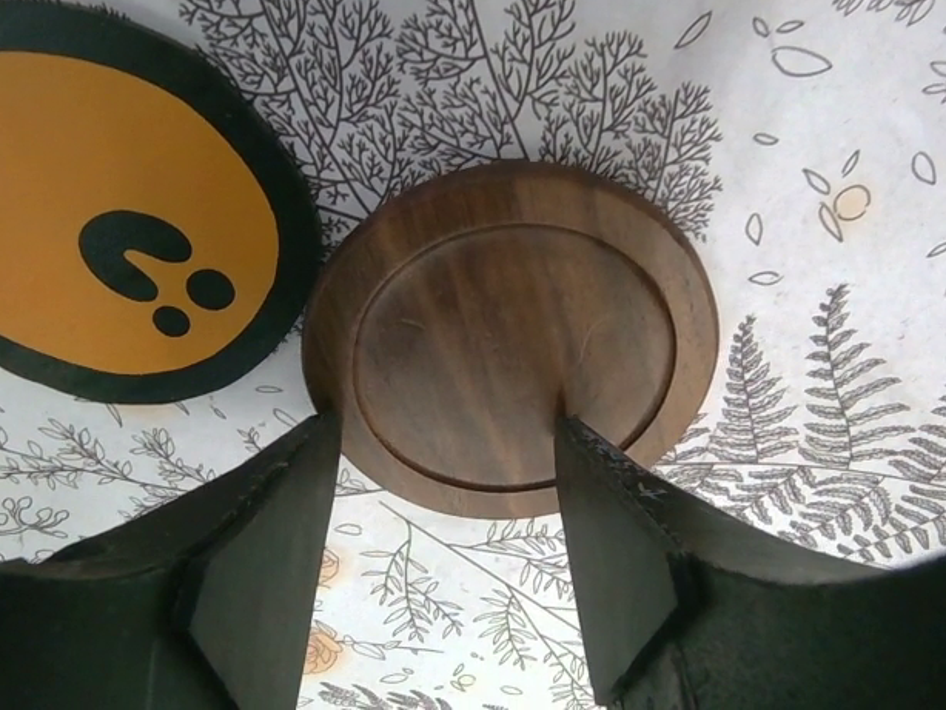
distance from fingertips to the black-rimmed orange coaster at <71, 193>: 8.9 cm
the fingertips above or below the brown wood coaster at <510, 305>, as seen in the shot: below
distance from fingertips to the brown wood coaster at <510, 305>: 3.3 cm
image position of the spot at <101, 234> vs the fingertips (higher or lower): higher
